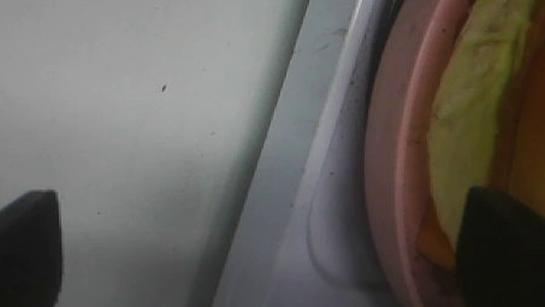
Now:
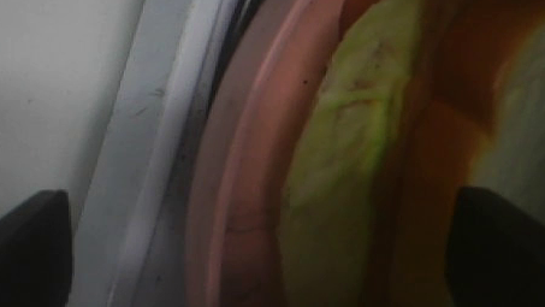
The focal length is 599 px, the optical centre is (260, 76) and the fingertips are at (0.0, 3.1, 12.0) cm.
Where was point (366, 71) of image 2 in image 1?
[497, 18]
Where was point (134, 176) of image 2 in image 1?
[320, 92]
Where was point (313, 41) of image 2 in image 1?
out of view
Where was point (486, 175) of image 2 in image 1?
out of view
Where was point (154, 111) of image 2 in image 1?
[337, 45]
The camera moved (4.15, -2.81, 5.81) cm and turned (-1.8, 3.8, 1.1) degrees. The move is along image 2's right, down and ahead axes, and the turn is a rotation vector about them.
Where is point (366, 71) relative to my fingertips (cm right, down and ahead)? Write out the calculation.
Match in image 1: (497, 18)
Lens distortion: small
Without the rotation = (497, 18) rotated by (1.8, -3.8, -1.1) degrees = (452, -4)
Disparity in x = 452 - 366 = 86 px
Pixels from centre = 452 - 260 = 192 px
Depth = (focal length × move right - pixels from centre × move ahead) / disparity = (599 × 4.15 - 192 × 5.81) / 86 = (2485.85 - 1115.52) / 86 = 1370.33 / 86 = 15.9 cm
Right of the camera = (x - centre x) × depth / focal length = (366 - 260) × 15.9 / 599 = 2.8 cm
Down from the camera = (y - centre y) × depth / focal length = (71 - 76) × 15.9 / 599 = -0.1 cm
From the fingertips = (right, down, depth) - fingertips = (2.8, -0.1, 15.9) - (0.0, 3.1, 12.0) = (2.8, -3.2, 3.9) cm
Is that point where the fingertips would close? no
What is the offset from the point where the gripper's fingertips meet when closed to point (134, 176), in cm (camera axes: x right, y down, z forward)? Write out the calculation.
Match in image 1: (320, 92)
Lens distortion: small
Without the rotation = (320, 92) rotated by (1.8, -3.8, -1.1) degrees = (280, 72)
Disparity in x = 280 - 134 = 146 px
Pixels from centre = 280 - 260 = 20 px
Depth = (focal length × move right - pixels from centre × move ahead) / disparity = (599 × 4.15 - 20 × 5.81) / 146 = (2485.85 - 116.2) / 146 = 2369.65 / 146 = 16.2 cm
Right of the camera = (x - centre x) × depth / focal length = (134 - 260) × 16.2 / 599 = -3.4 cm
Down from the camera = (y - centre y) × depth / focal length = (176 - 76) × 16.2 / 599 = 2.7 cm
From the fingertips = (right, down, depth) - fingertips = (-3.4, 2.7, 16.2) - (0.0, 3.1, 12.0) = (-3.4, -0.4, 4.2) cm
Is that point where the fingertips would close? no
